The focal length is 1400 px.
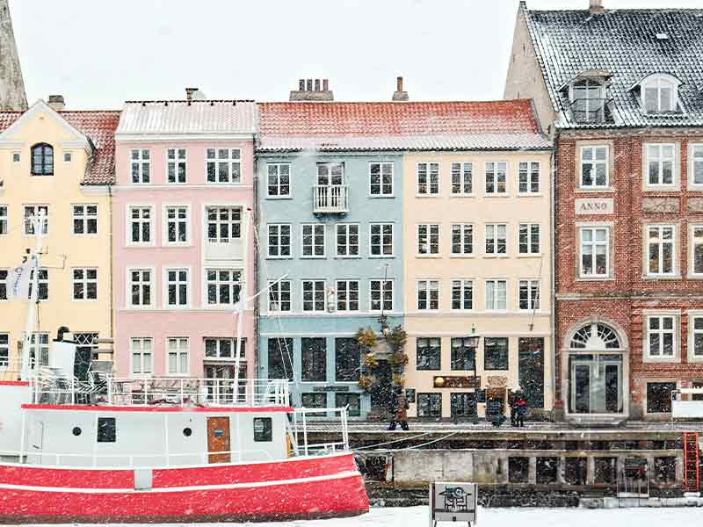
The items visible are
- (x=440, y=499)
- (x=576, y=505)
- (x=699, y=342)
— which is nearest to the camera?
(x=440, y=499)

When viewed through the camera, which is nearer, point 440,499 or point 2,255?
point 440,499

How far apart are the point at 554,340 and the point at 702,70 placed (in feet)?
37.3

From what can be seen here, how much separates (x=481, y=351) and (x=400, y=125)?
348 inches

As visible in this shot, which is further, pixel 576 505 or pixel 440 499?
pixel 576 505

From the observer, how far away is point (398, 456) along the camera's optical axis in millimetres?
40859

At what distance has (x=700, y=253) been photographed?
4904cm

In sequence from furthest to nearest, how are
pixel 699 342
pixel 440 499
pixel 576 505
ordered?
pixel 699 342, pixel 576 505, pixel 440 499

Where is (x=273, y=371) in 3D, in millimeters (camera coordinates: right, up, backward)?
(-2729, -3809, -49359)

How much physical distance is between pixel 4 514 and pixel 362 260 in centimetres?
1805

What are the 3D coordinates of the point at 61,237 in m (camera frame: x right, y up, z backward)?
(-10.17, 0.91, -49.50)

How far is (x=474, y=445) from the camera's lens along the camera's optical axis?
41.5 meters

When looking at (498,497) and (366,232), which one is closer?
(498,497)

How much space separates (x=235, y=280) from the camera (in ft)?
163

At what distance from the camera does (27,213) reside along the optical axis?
1946 inches

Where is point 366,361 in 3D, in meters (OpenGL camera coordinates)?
(0.53, -3.36, -48.19)

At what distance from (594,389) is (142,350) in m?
15.8

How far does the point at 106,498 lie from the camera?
35660mm

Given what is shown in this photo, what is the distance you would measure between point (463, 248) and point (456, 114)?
209 inches

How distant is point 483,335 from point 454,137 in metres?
7.16

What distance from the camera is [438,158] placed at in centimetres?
4974

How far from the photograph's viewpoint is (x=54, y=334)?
49.2 m

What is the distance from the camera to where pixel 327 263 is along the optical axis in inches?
1952
